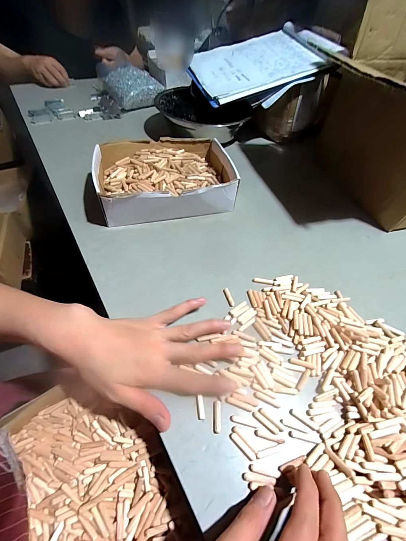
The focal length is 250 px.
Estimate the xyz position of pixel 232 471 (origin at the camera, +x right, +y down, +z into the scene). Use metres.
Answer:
(0.028, 0.193, 0.238)

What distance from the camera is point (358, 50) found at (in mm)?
479

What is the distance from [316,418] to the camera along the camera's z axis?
268 millimetres

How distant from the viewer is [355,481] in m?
0.232

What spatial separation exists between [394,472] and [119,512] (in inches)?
10.83

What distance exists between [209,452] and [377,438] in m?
0.170

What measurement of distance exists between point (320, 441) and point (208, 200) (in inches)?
14.28

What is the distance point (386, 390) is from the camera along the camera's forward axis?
0.891 ft

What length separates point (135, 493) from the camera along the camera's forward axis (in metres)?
0.269

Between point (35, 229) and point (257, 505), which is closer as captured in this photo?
point (257, 505)

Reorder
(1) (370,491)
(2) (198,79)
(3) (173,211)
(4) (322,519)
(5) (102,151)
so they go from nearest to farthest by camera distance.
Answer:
1. (4) (322,519)
2. (1) (370,491)
3. (3) (173,211)
4. (5) (102,151)
5. (2) (198,79)

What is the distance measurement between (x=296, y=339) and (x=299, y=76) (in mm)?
556

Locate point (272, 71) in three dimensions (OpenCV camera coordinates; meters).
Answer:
(0.156, -0.448, 0.559)

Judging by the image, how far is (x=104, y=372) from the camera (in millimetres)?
254

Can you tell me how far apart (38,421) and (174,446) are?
8.05 inches

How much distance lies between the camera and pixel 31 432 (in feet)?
1.037

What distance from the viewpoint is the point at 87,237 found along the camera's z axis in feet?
1.337

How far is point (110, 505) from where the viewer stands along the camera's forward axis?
0.859 feet

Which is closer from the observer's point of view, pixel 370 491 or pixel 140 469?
pixel 370 491

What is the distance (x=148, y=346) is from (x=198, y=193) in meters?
0.255

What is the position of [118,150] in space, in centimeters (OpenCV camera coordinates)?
(-16.6, -23.5, 48.7)

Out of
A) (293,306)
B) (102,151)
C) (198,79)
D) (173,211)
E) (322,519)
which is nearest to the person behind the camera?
(322,519)

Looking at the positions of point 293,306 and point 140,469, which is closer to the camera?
point 140,469
